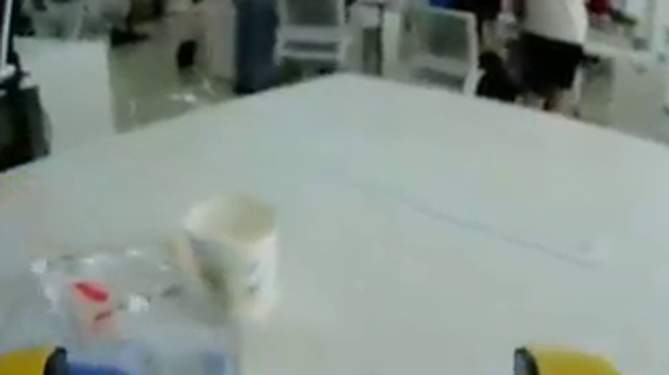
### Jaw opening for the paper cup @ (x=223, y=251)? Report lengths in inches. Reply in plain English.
The real width of the paper cup @ (x=223, y=251) is roughly 2.3 in.

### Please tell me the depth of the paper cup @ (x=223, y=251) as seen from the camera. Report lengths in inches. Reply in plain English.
The paper cup @ (x=223, y=251) is at a depth of 11.9 in.

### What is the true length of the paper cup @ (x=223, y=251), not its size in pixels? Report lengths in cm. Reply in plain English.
The overall length of the paper cup @ (x=223, y=251) works out to 9.2 cm.

